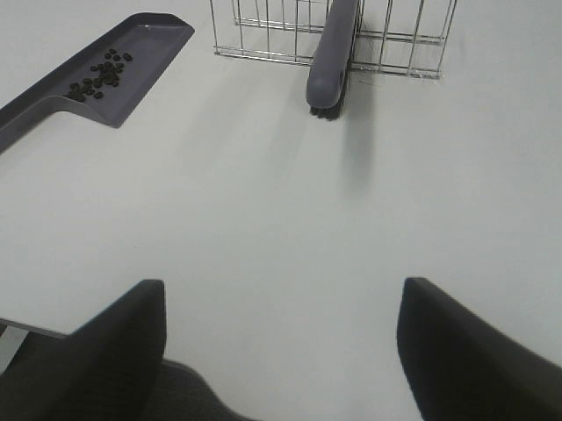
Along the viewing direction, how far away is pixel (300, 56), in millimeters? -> 594 mm
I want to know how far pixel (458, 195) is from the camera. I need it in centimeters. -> 44.2 cm
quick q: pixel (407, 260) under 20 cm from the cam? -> No
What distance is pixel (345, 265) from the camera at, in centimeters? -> 39.5 cm
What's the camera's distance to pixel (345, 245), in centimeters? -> 40.8 cm
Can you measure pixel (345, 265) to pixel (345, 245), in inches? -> 0.8 in
